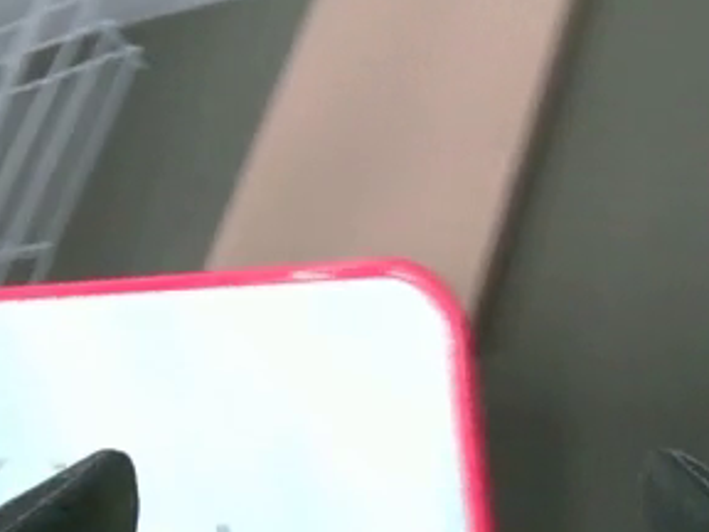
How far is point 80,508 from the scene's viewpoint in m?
0.123

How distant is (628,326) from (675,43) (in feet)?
0.575

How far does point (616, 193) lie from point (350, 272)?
24.6 cm

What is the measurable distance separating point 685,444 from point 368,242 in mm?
234

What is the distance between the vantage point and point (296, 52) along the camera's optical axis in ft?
2.416

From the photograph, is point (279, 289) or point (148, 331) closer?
point (279, 289)

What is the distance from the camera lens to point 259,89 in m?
0.748

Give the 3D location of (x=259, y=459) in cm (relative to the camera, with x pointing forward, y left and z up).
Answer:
(35.7, 3.5, -7.2)

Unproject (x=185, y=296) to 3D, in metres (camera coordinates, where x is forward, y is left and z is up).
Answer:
(0.366, 0.063, -0.012)

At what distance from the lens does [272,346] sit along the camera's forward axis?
0.345 m

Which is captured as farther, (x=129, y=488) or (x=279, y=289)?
(x=279, y=289)

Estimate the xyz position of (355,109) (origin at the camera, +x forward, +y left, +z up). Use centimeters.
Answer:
(65.7, -0.2, 10.4)

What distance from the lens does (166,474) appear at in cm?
38.7

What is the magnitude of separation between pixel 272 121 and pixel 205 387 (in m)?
0.377

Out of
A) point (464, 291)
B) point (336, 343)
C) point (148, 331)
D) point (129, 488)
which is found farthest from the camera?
point (464, 291)

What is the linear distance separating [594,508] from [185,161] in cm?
44.5

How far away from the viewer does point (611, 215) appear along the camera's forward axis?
0.513 metres

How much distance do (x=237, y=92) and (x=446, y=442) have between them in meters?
0.506

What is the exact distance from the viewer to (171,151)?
2.547ft

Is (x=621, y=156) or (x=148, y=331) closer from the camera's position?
(x=148, y=331)

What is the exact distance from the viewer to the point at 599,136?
542 millimetres

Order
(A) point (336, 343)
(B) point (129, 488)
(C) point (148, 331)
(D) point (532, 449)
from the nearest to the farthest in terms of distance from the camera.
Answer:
(B) point (129, 488) < (A) point (336, 343) < (C) point (148, 331) < (D) point (532, 449)

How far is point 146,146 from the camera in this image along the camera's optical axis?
2.627 ft
